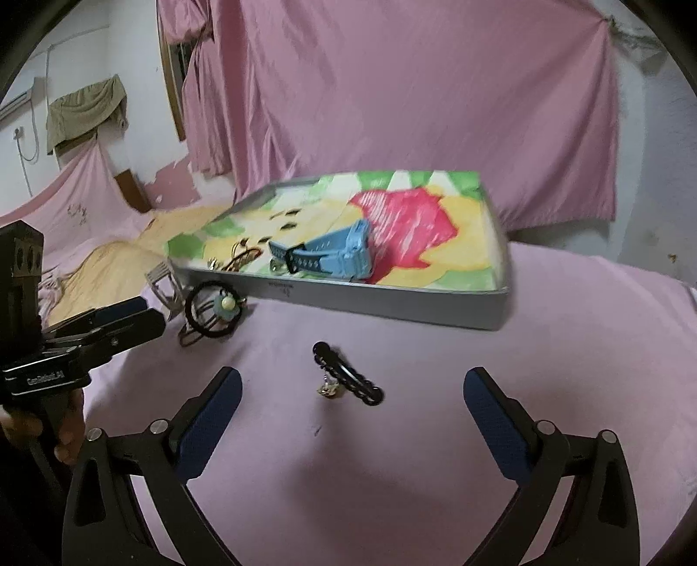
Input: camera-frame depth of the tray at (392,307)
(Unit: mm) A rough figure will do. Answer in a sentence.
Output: It's roughly 183 millimeters from the lens.
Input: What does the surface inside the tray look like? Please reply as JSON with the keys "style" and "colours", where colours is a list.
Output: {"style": "bold colourful print", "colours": ["green", "white", "yellow", "red"]}
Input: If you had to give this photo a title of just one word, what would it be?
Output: Accessories
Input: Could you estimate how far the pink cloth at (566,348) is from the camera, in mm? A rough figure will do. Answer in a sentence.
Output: That's 145 millimeters.
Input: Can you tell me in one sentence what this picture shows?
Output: A gripper's two jaws reach over a pinkish-purple cloth where small accessories lie beside a colourful tray, with a pink curtain hanging behind.
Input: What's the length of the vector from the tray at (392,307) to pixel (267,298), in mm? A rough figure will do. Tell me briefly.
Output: Close to 111 millimeters.
